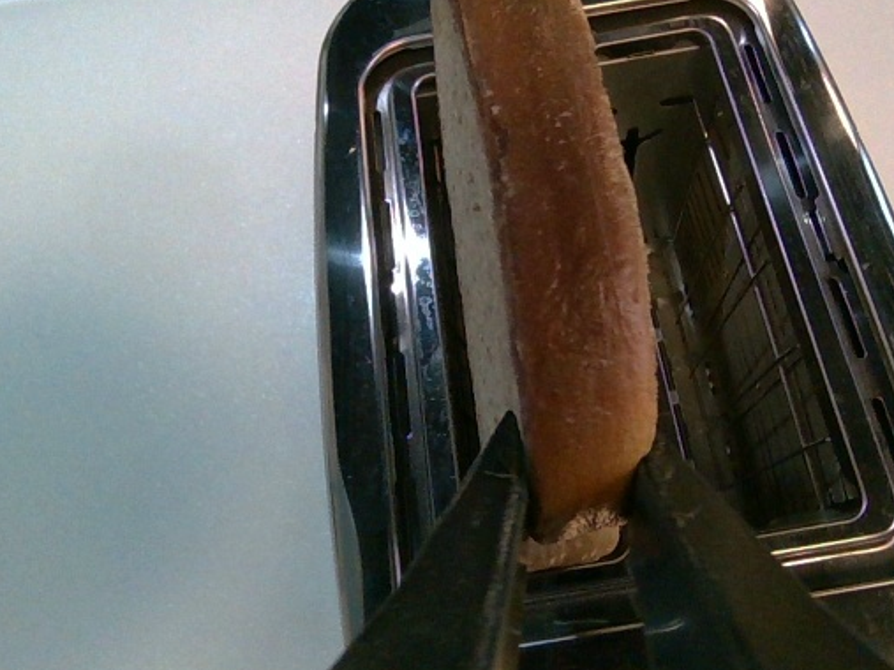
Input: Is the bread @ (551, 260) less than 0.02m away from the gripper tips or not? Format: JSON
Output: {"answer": false}
